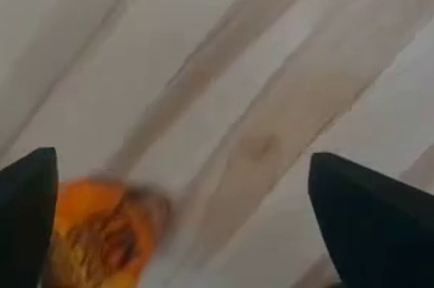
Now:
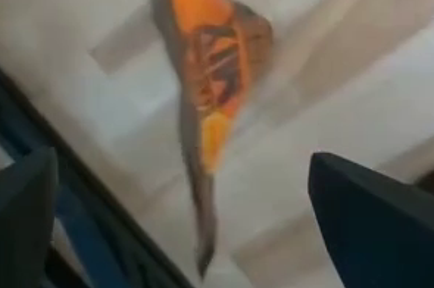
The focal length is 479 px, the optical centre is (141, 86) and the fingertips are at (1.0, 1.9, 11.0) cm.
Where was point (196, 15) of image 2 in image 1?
[85, 210]
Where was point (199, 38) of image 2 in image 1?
[90, 228]
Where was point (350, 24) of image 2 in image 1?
[227, 183]
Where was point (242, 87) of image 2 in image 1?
[141, 249]
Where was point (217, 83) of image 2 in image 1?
[114, 251]
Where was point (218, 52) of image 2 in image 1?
[114, 230]
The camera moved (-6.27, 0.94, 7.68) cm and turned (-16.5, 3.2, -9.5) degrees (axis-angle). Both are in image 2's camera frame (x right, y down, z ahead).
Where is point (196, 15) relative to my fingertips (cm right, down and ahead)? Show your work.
Match in image 1: (85, 210)
Lens distortion: small
With the camera's turn undone = (85, 210) rotated by (16.5, -3.2, 9.5) degrees = (52, 58)
Disparity in x = 52 - 196 = -144 px
Pixels from centre = 52 - 141 = -89 px
Depth = (focal length * move right - pixels from centre * move ahead) / disparity = (479 * (-6.27) - (-89) * 7.68) / (-144) = (-3003.33 - (-683.52)) / (-144) = -2319.81 / (-144) = 16.1 cm
Right of the camera = (x - centre x) * depth / focal length = (196 - 141) * 16.1 / 479 = 1.8 cm
Down from the camera = (y - centre y) * depth / focal length = (15 - 86) * 16.1 / 479 = -2.4 cm
Offset = (right, down, depth) - fingertips = (1.8, -2.4, 16.1) - (1.0, 1.9, 11.0) = (0.8, -4.3, 5.1) cm
Would closing now pinch that exact spot? no
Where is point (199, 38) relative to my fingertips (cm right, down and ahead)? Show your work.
Match in image 1: (90, 228)
Lens distortion: small
With the camera's turn undone = (90, 228) rotated by (16.5, -3.2, 9.5) degrees = (54, 75)
Disparity in x = 54 - 199 = -145 px
Pixels from centre = 54 - 141 = -87 px
Depth = (focal length * move right - pixels from centre * move ahead) / disparity = (479 * (-6.27) - (-87) * 7.68) / (-145) = (-3003.33 - (-668.16)) / (-145) = -2335.17 / (-145) = 16.1 cm
Right of the camera = (x - centre x) * depth / focal length = (199 - 141) * 16.1 / 479 = 1.9 cm
Down from the camera = (y - centre y) * depth / focal length = (38 - 86) * 16.1 / 479 = -1.6 cm
Offset = (right, down, depth) - fingertips = (1.9, -1.6, 16.1) - (1.0, 1.9, 11.0) = (0.9, -3.5, 5.1) cm
Would closing now pinch that exact spot? no
